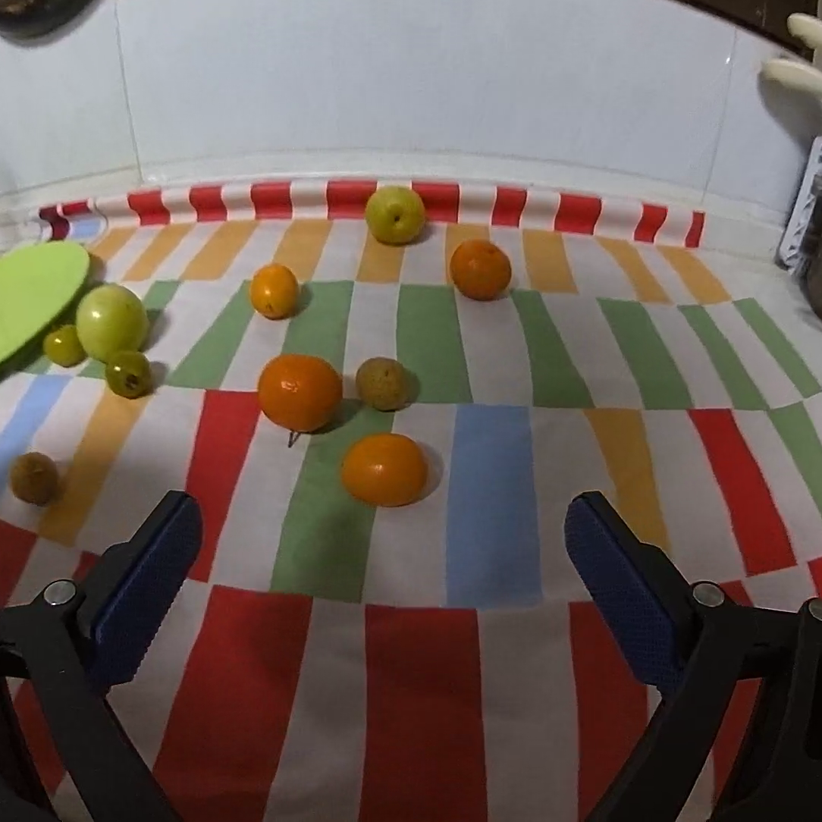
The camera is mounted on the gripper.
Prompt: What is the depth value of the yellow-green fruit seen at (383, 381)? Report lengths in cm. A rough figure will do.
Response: 23

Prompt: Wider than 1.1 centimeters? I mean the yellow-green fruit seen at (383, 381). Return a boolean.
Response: true

